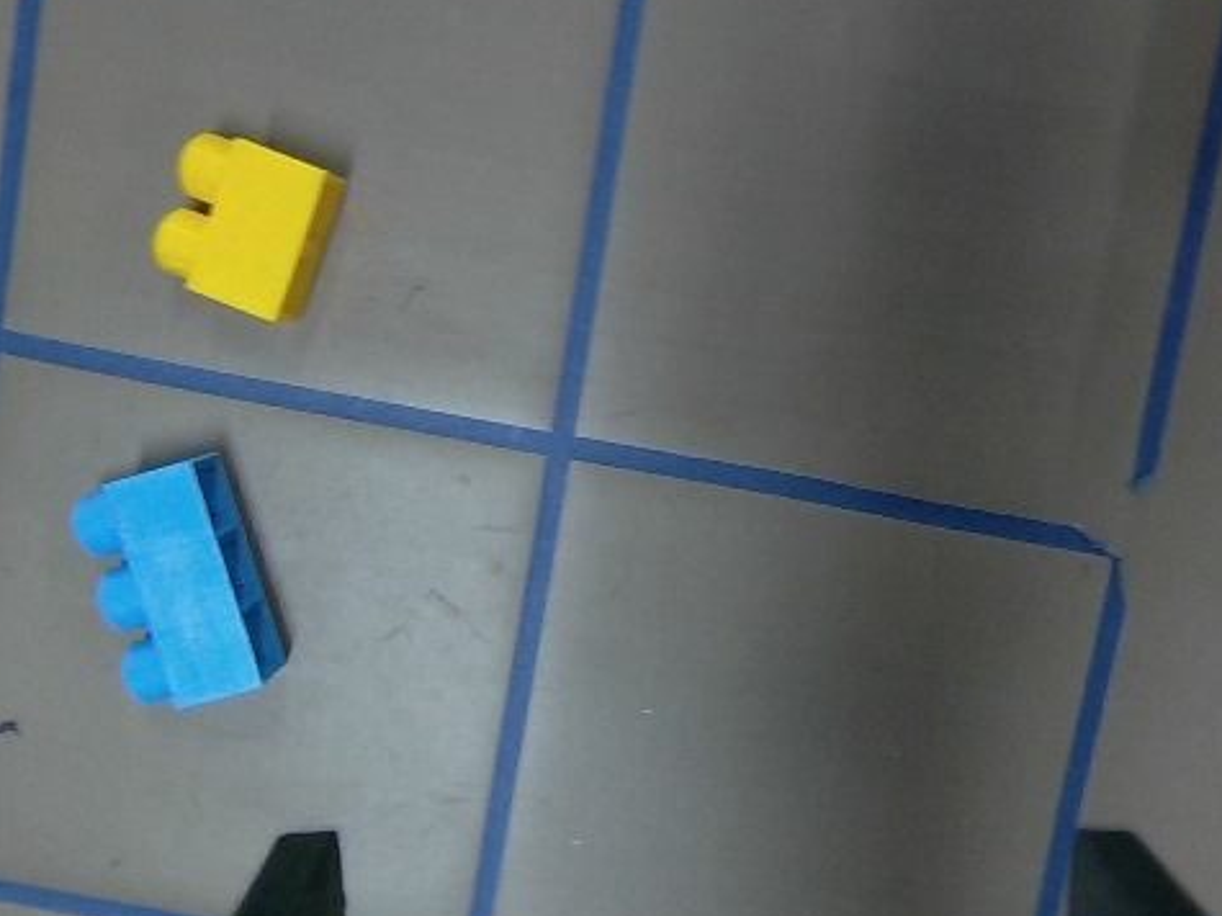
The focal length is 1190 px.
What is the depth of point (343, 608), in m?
0.50
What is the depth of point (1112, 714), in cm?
50.2
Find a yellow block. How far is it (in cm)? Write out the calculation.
Position in the image: (245, 256)
Edge pixels: (218, 300), (270, 150)
Span in the image = √((270 - 218)² + (300 - 150)²) = 159 px
Actual span ≈ 6.1 cm
Depth = focal length × actual span / span in the image = 1190 × 6.1 / 159 = 45.7 cm
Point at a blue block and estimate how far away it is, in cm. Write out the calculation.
Position in the image: (183, 585)
Edge pixels: (141, 475), (216, 699)
Span in the image = √((216 - 141)² + (699 - 475)²) = 236 px
Actual span ≈ 9.3 cm
Depth = focal length × actual span / span in the image = 1190 × 9.3 / 236 = 46.9 cm
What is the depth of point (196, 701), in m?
0.47
